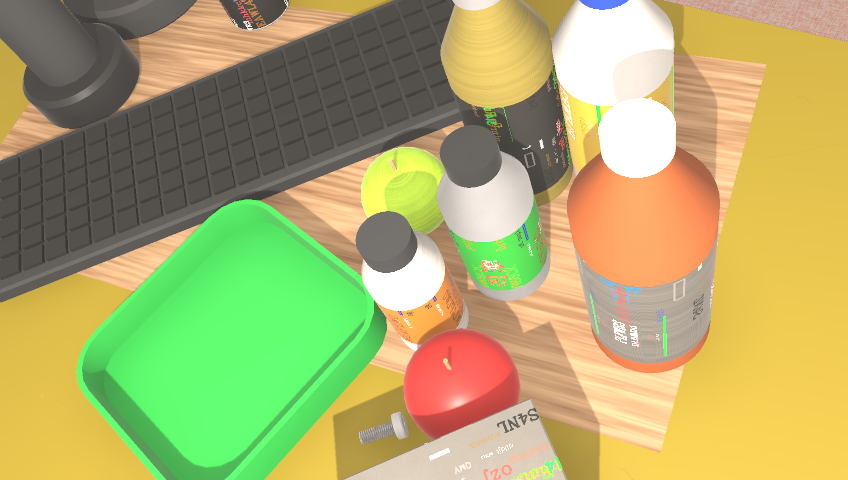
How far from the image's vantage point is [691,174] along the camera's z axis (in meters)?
0.358

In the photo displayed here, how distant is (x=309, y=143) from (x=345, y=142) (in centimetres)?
2.7

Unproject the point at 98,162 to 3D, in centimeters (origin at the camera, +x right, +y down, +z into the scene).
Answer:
(-25.0, -5.9, 64.6)

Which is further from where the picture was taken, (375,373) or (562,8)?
(562,8)

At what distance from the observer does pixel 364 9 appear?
0.680 m

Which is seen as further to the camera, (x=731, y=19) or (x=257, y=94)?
(x=257, y=94)

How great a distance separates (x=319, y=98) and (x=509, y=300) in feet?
0.715

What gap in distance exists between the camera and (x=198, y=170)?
24.22 inches

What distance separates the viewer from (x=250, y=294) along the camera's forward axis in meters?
0.566

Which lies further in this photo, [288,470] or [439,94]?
[439,94]

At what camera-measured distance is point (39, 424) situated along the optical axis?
22.12 inches

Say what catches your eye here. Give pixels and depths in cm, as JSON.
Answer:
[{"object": "bottle", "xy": [492, 215], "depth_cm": 44.1}, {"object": "keyboard", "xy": [224, 142], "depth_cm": 62.2}]

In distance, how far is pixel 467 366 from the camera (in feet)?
1.446

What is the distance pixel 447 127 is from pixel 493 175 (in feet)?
0.582

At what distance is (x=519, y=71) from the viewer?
44.1cm

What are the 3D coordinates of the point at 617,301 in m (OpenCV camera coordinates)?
(0.093, 0.030, 0.404)

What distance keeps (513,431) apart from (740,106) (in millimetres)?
282

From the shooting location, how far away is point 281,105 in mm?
629
